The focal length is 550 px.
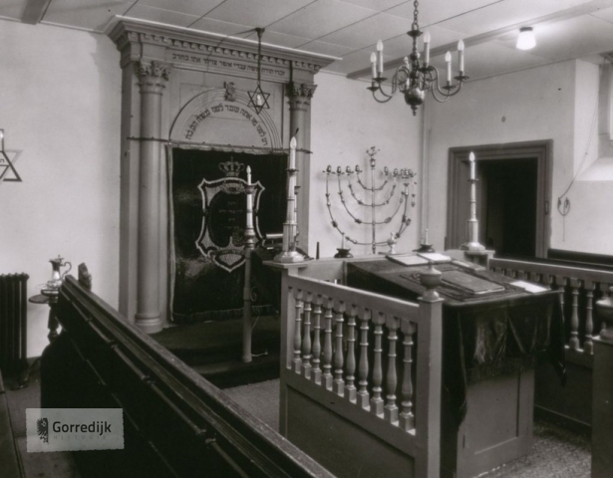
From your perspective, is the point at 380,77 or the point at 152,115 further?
the point at 152,115

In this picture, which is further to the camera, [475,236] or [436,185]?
[436,185]

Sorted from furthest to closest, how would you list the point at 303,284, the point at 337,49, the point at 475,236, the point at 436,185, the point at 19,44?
1. the point at 436,185
2. the point at 337,49
3. the point at 19,44
4. the point at 475,236
5. the point at 303,284

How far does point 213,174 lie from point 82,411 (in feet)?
10.8

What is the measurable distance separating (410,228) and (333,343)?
14.0 feet

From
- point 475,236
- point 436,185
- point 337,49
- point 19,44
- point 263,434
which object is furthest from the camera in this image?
point 436,185

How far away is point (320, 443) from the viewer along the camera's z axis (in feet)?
10.1

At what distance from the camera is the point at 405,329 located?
2.55 m

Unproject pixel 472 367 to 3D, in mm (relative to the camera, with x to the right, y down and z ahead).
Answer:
(831, 645, 2750)

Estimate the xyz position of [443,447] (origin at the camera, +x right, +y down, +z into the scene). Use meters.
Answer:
(0.70, 1.08, 2.84)

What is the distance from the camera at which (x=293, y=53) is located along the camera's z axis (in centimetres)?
595

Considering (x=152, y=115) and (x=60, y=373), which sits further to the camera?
(x=152, y=115)

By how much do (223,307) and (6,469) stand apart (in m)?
4.16

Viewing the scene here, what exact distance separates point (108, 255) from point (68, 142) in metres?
1.12

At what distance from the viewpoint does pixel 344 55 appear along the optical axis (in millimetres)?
6008

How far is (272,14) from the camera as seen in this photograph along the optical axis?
4781 mm

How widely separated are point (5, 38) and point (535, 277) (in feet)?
15.8

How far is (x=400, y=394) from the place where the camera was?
293 centimetres

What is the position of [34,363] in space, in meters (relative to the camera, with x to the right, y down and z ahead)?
(-2.39, 1.10, 4.83)

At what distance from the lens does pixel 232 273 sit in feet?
18.9

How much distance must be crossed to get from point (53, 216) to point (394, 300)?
3.74 metres

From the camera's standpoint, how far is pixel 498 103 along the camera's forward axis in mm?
6652

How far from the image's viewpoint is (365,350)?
2.73m
